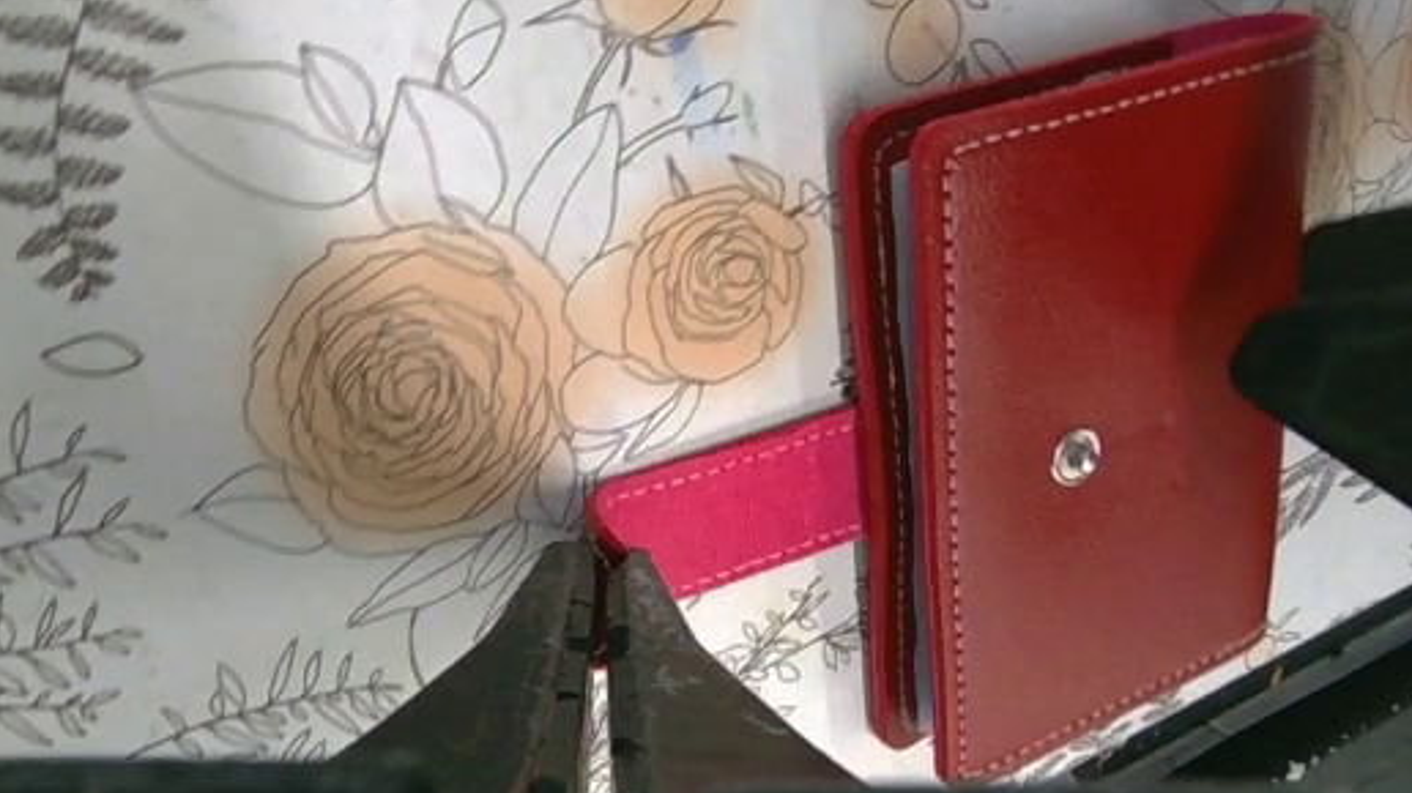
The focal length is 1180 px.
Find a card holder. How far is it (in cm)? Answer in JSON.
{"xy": [1071, 192], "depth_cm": 14.8}
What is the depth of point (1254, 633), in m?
0.199
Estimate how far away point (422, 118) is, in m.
0.129
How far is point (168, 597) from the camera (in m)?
0.135
